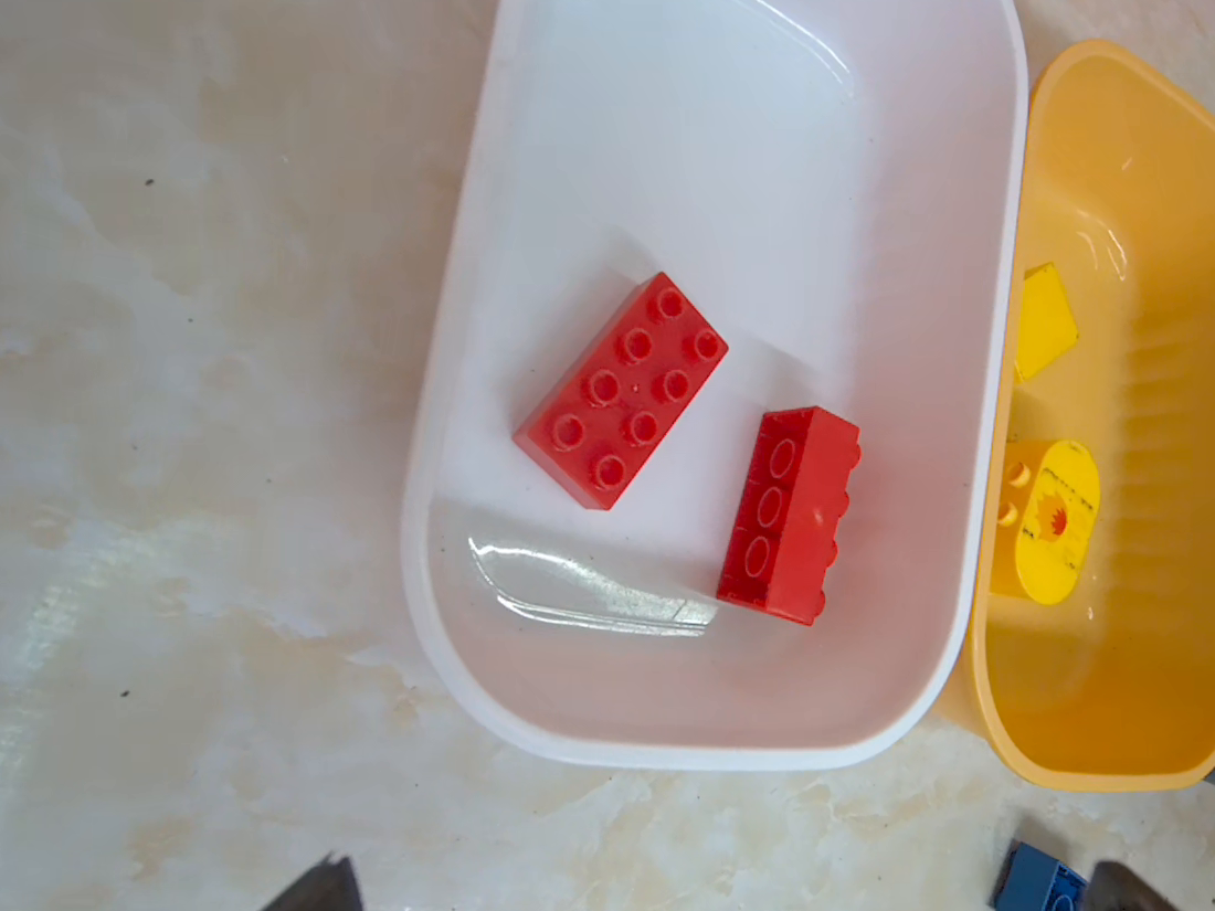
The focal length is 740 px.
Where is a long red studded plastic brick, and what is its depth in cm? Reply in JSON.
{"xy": [597, 430], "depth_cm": 21.6}
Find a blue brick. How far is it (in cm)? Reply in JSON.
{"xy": [1038, 894], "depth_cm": 30.7}
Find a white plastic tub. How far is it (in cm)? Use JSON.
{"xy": [751, 117], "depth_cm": 26.4}
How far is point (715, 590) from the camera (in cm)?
25.5
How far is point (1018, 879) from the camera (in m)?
0.32
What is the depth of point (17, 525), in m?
0.17
